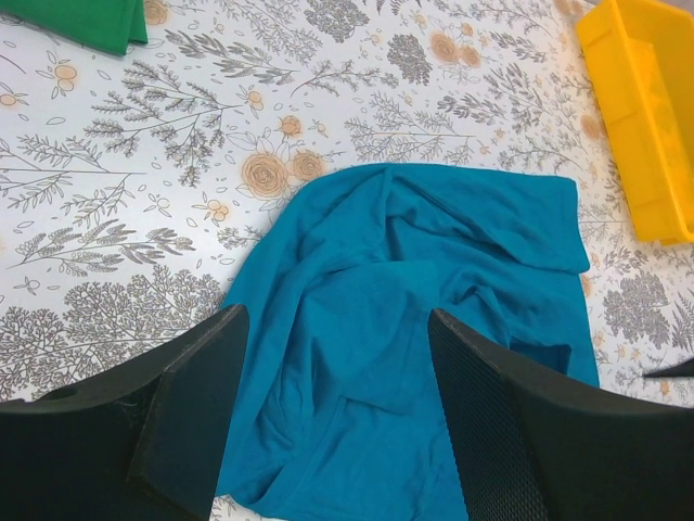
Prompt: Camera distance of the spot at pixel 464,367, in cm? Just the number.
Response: 10

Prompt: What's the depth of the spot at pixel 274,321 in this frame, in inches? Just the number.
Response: 12

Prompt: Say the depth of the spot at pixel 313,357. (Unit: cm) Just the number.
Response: 30

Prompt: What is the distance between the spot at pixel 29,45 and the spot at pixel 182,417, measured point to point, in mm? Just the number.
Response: 329

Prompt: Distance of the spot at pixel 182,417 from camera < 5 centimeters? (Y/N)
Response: N

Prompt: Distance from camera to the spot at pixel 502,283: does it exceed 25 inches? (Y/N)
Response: N

